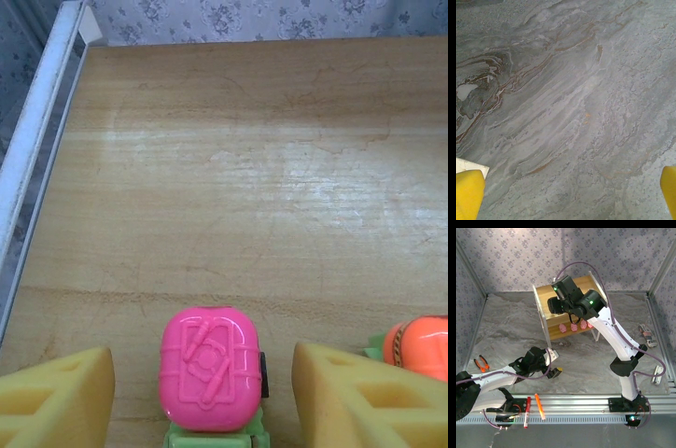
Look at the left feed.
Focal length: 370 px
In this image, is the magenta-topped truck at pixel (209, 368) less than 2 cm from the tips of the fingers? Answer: yes
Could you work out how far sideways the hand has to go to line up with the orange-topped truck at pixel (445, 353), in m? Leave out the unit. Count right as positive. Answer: +0.05
